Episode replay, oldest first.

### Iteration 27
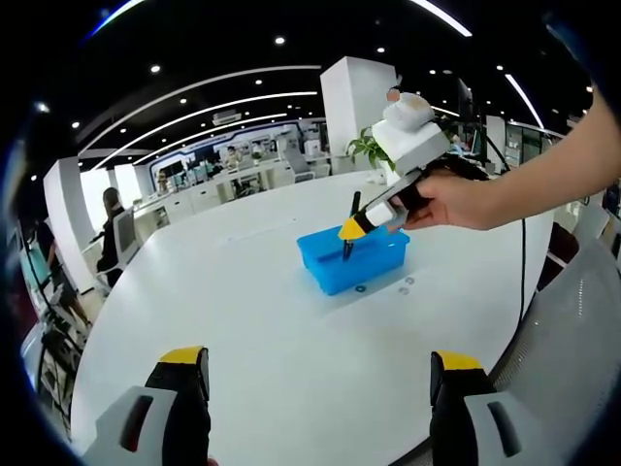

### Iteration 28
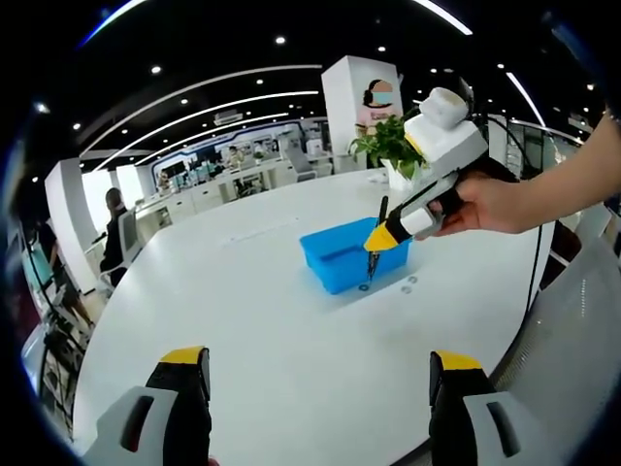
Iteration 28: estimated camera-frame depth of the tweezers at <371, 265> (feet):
0.9
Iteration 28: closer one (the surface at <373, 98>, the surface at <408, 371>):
surface at <408, 371>
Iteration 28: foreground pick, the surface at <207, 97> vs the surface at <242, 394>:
surface at <242, 394>
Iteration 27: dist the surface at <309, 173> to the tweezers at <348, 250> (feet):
7.0
